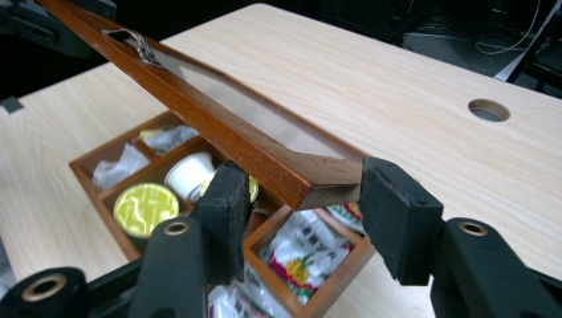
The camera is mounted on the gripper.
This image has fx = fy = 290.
### Find the depth of the surface at x=342, y=252. (Unit: m)
0.207 metres

### Now find how far the surface at x=471, y=56 is from the surface at x=342, y=252. (Unit: m)
1.847 metres

### Verify: the surface at x=106, y=51 has smaller depth from the camera than the surface at x=500, y=184. Answer yes or no.
yes

### How far is the surface at x=272, y=70 located from the surface at x=488, y=66? (Unit: m)
1.570 metres

